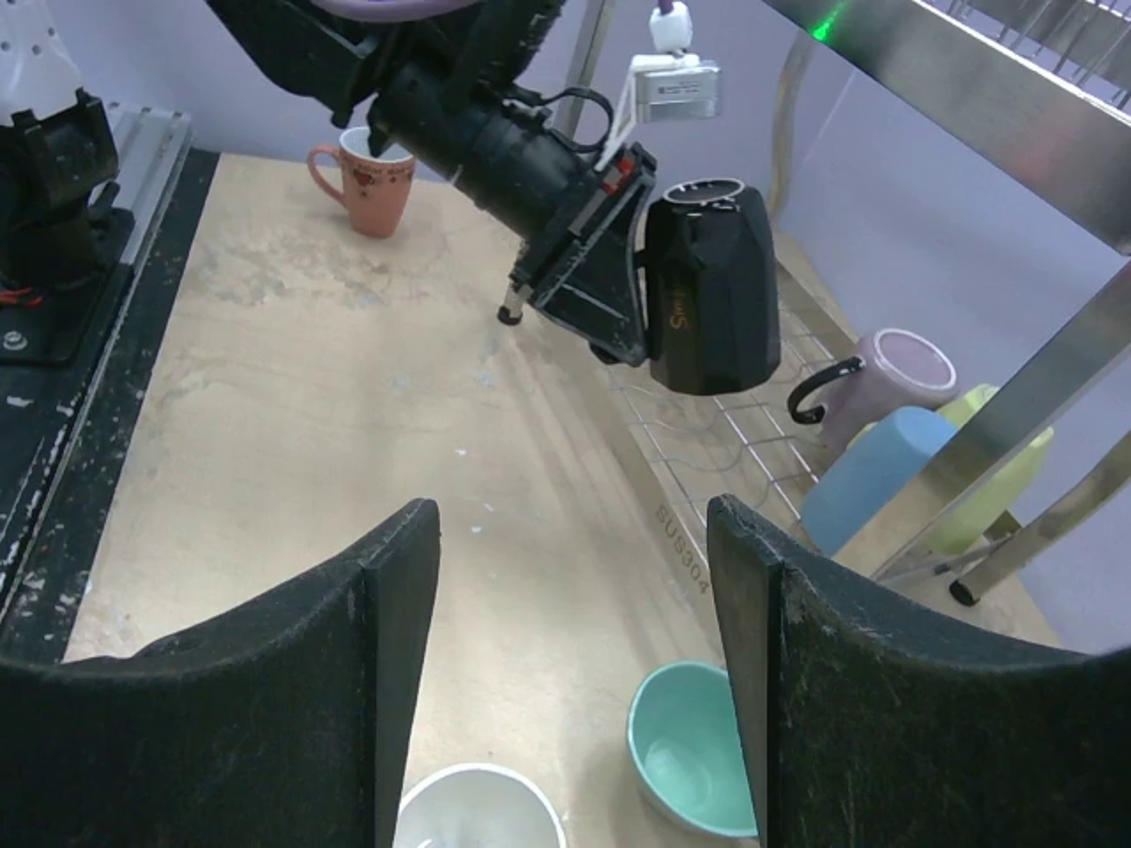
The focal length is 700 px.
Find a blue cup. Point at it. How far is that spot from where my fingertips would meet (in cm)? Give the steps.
Where the fingertips would meet: pixel (571, 507), depth ≈ 15.0 cm
Blue cup: pixel (893, 451), depth ≈ 43.9 cm
Ahead = object depth - fingertip depth = 43.9 - 15.0 = 28.9 cm
Right of the fingertips ≈ 20.2 cm
Down from the fingertips ≈ -0.4 cm
Total distance = sqrt(ahead^2 + right^2 + down^2) = sqrt(28.9^2 + 20.2^2 + (-0.4)^2) = 35.3 cm
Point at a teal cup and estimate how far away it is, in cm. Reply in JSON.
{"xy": [684, 746], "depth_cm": 41.1}
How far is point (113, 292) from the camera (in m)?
0.550
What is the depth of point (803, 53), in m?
0.565
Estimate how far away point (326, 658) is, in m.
0.081
